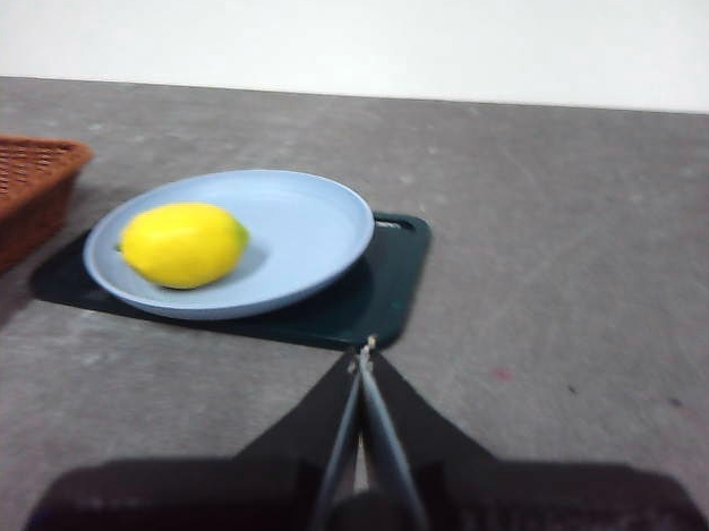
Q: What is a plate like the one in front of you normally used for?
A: It is normally used for holding or serving food.
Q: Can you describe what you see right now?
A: A yellow lemon sits on a light blue plate that rests on a dark green tray, with part of a brown woven basket at the left and my gripper at the bottom.
Q: Compute the depth difference, the point at (x=340, y=208) minus the point at (x=203, y=247). No need to be exact.
A: 9 cm
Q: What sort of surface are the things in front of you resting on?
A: A flat, mottled grey surface
Q: Quick one: depth of the tray at (x=352, y=298)? No need to be exact.
A: 34 cm
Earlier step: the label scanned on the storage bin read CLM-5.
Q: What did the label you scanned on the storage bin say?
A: CLM-5
